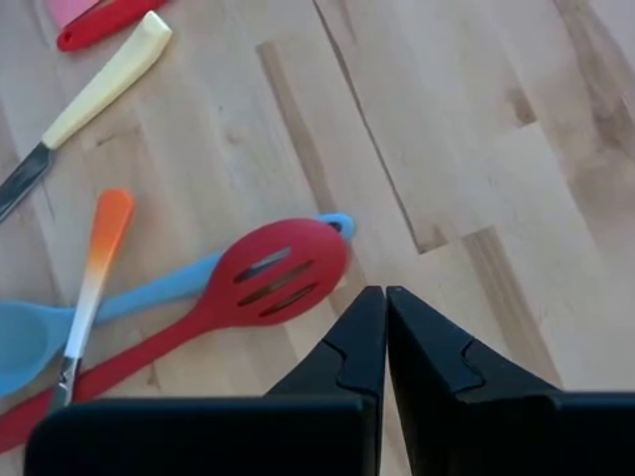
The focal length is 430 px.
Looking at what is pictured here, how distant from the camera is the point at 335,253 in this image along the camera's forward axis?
0.234 meters

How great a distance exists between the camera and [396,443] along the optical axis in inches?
9.28

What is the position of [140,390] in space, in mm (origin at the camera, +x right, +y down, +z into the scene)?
(-108, 94, 274)

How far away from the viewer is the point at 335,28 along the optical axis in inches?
10.05

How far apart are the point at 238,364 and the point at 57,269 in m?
0.138

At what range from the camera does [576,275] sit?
8.55 inches

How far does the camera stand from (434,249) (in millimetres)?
235

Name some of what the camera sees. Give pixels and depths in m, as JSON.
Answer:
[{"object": "blue spoon", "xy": [9, 347], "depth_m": 0.281}, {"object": "red slotted spoon", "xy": [248, 286], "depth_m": 0.236}]

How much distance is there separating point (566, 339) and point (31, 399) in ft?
1.034

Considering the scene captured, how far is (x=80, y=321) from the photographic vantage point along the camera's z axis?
0.261 metres

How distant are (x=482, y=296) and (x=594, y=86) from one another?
12.9 cm

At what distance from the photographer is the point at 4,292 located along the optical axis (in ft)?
0.989

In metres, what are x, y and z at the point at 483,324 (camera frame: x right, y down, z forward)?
(0.090, 0.047, 0.227)

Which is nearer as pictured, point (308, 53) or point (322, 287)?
point (322, 287)

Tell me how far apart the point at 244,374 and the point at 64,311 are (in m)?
0.116

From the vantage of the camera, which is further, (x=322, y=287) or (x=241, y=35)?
(x=241, y=35)

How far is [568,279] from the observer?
0.715 feet

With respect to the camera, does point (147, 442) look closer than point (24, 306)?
Yes
